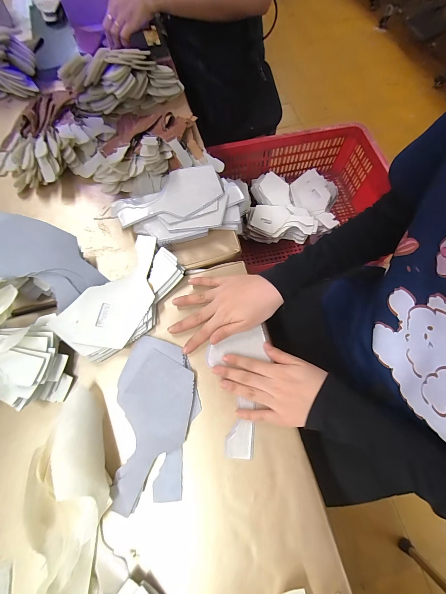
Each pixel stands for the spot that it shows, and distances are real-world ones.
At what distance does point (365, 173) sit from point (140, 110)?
0.643 meters

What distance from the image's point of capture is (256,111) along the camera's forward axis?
764 millimetres

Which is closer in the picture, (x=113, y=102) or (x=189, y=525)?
(x=189, y=525)

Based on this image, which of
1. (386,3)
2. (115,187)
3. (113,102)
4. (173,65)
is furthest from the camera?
(386,3)

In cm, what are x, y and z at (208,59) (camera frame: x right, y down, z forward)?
(-3.8, -64.6, 66.6)

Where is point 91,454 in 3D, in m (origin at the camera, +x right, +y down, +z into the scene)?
(-0.153, 0.182, 0.312)

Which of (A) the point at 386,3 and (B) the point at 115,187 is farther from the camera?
(A) the point at 386,3

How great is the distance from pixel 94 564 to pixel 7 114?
835 mm

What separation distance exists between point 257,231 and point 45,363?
0.607 meters

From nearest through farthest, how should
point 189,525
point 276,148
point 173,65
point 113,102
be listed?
point 189,525, point 113,102, point 173,65, point 276,148

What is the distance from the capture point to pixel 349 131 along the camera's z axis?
736 mm

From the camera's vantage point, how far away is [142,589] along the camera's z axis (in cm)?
28.9

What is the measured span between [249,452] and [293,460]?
0.056 meters

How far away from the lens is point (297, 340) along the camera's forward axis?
45.0cm

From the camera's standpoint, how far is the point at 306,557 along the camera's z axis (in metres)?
0.306

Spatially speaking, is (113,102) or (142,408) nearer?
(142,408)

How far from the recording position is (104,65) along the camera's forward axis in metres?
0.463

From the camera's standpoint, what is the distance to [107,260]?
1.383 ft

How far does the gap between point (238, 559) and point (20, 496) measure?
268 mm

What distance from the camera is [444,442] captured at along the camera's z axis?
0.865 feet

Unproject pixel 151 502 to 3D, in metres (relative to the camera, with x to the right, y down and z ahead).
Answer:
(-0.085, 0.245, 0.324)

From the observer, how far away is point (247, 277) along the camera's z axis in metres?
0.384

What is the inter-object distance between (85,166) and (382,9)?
8.291ft
